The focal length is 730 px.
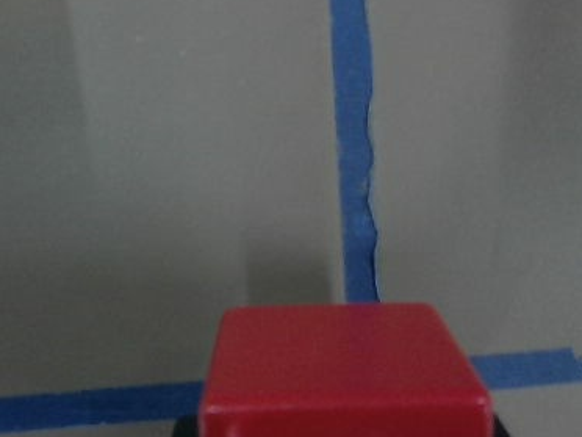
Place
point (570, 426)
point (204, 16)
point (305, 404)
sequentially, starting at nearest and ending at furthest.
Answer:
point (305, 404) → point (204, 16) → point (570, 426)

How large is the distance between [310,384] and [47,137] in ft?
0.311

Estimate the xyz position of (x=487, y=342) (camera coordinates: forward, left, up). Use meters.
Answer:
(0.193, -0.051, -0.032)

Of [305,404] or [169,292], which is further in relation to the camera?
[169,292]

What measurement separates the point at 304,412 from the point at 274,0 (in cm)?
10.0

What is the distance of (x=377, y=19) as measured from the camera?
176 millimetres

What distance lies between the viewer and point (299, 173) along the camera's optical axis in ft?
0.598

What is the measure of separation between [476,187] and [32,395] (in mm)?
127

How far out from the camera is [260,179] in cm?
18.2

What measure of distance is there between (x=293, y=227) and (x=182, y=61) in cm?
5.0

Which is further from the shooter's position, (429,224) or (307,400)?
(429,224)

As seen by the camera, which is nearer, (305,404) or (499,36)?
(305,404)

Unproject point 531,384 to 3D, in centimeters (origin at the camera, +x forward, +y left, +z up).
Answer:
(19.6, -6.4, -4.4)

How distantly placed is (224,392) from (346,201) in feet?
0.238

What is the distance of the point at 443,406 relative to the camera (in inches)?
4.87

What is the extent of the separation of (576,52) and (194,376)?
0.417 ft

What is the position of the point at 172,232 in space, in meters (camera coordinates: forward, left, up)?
(0.184, 0.030, -0.004)

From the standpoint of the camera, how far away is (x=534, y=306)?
7.54 inches

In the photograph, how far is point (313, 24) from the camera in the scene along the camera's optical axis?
17.6cm

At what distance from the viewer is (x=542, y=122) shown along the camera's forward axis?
18.3cm

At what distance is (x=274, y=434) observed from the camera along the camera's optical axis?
0.123 metres

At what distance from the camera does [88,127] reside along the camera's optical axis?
0.583ft

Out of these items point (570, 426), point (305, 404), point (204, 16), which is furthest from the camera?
point (570, 426)
